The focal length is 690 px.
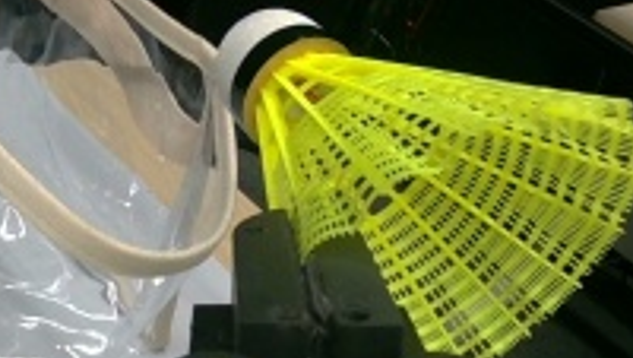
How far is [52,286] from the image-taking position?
40.3 centimetres

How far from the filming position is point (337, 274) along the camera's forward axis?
0.089 meters

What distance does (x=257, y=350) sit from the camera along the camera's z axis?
0.077m

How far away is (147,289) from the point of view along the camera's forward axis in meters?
0.429

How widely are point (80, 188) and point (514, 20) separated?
1496 mm

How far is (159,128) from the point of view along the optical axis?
0.305m

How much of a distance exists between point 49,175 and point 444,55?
157.6cm

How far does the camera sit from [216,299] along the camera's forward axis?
45.1cm

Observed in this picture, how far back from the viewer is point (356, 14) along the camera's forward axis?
1.823 m

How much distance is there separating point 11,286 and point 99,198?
0.106 meters

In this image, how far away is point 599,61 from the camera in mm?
973

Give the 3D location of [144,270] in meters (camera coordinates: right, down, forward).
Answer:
(-0.048, 0.025, 0.185)

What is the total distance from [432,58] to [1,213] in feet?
5.397

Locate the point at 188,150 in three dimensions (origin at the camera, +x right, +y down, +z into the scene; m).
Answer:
(-0.055, -0.012, 0.292)

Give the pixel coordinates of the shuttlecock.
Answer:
(451,188)
